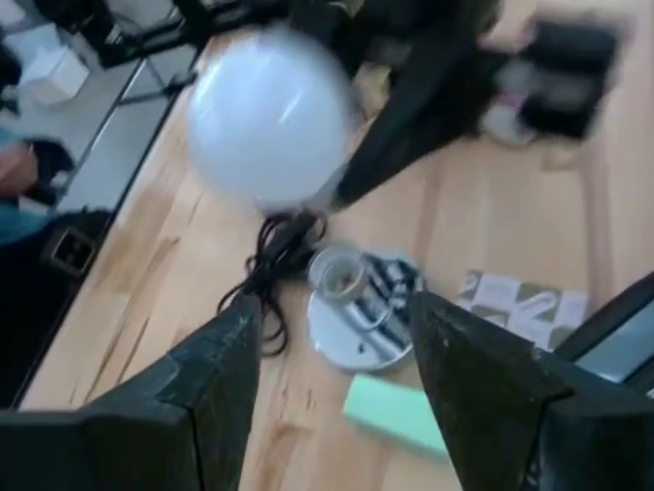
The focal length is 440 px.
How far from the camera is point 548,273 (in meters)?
0.317

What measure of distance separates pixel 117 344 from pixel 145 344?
4.1 cm

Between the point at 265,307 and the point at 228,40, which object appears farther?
the point at 228,40

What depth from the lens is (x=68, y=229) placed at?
0.520 m

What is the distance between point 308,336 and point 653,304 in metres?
0.227

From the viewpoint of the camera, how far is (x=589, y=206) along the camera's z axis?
0.331 meters

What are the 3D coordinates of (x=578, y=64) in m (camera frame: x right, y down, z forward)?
(0.097, -0.070, 0.180)

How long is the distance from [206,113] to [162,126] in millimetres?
574

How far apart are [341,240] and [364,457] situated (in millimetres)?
181

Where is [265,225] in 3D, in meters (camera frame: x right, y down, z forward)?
(-0.060, -0.019, 0.428)

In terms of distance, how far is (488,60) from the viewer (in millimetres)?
200

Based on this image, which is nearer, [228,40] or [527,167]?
[527,167]

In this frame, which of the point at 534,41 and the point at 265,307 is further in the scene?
the point at 265,307

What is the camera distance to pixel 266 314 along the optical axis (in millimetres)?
392

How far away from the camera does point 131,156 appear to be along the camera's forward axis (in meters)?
0.661

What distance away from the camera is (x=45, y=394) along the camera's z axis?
1.513 ft

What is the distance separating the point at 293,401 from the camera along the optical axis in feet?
1.120

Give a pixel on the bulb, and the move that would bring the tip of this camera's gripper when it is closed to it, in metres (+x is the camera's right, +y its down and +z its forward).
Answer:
(271, 115), offset (-0.022, -0.063, 0.041)
